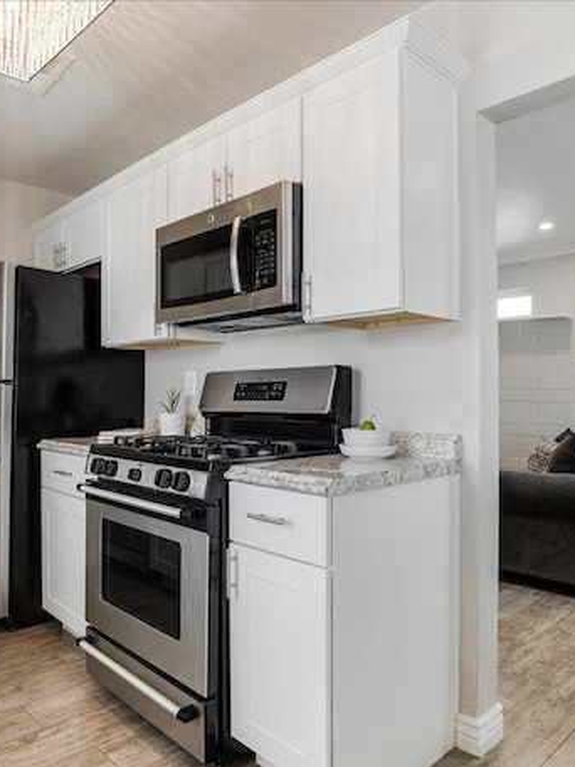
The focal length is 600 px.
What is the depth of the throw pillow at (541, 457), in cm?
390.0
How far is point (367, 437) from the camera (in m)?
1.956
